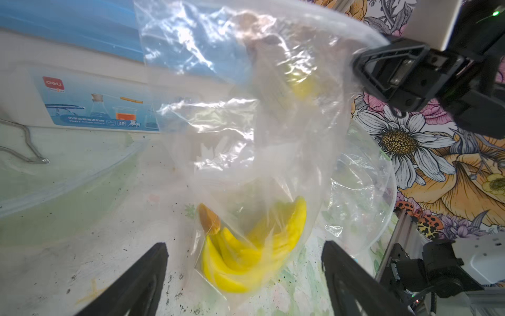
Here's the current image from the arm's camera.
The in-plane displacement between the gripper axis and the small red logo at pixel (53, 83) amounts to 8.8 inches to the left and 2.5 inches up.
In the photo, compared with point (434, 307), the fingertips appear higher.
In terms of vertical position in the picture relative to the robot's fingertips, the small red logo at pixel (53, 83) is further up.
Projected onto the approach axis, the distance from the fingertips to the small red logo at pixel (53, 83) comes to 6.0 inches.
